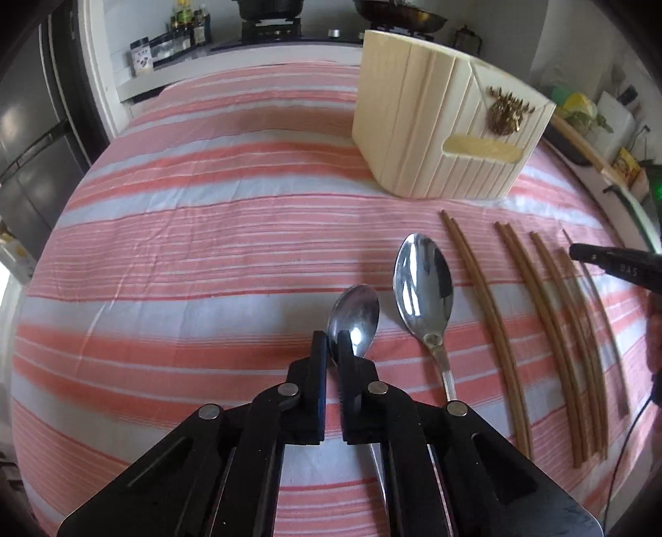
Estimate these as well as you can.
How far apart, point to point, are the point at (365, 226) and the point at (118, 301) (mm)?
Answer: The point at (118, 301) lies at a distance from the point at (365, 226) of about 183 millimeters.
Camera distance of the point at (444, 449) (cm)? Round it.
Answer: In camera coordinates, the point at (444, 449) has a depth of 5 centimeters.
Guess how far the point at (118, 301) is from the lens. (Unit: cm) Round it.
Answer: From the viewpoint of this photo, the point at (118, 301) is 13 centimeters away.
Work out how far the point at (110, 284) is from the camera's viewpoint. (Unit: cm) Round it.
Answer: In camera coordinates, the point at (110, 284) has a depth of 14 centimeters.
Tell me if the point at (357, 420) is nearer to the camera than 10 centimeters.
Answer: Yes
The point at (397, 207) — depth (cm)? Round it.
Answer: The distance from the camera to the point at (397, 207) is 19 centimeters.
